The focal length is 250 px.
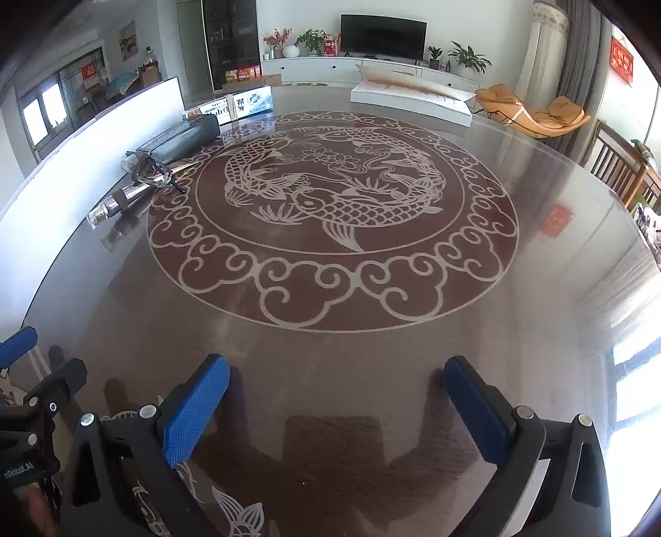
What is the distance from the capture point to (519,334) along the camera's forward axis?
123 millimetres

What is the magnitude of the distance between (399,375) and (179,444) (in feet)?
0.32

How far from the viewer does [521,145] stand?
1.033ft

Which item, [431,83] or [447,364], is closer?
[447,364]

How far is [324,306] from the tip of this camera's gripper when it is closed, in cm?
2.6

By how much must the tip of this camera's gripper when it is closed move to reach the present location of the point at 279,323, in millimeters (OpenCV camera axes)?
(-30, -16, 0)

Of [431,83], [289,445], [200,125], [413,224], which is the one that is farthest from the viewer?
[431,83]

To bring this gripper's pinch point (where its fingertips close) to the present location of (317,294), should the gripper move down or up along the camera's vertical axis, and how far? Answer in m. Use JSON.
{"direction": "up", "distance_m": 0.031}

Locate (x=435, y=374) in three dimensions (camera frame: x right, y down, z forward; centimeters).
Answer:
(5.0, 4.5, 11.4)

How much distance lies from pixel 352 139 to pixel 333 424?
27.3 cm

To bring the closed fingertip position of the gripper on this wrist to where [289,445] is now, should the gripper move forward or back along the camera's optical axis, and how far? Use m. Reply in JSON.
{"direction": "back", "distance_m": 0.034}

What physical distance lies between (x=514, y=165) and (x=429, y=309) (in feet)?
0.94

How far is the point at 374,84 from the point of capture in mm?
367

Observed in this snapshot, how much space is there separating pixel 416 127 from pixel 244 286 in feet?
1.02

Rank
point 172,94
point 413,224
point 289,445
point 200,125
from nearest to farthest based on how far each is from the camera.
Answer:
point 289,445 → point 413,224 → point 200,125 → point 172,94

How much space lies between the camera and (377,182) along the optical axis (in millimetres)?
202

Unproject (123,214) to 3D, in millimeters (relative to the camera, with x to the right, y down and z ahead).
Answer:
(-223, -73, 192)

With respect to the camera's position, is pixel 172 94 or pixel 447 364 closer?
pixel 447 364

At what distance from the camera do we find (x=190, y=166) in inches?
9.17

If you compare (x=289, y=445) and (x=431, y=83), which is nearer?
(x=289, y=445)

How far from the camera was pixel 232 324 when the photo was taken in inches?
5.05

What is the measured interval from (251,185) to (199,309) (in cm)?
12.2

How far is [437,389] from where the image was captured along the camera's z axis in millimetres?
109

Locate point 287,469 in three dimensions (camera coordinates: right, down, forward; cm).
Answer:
(-2.1, 8.1, 8.9)

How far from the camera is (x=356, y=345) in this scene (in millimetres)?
123

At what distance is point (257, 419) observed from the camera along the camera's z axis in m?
0.10

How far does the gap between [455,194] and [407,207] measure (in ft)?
0.18
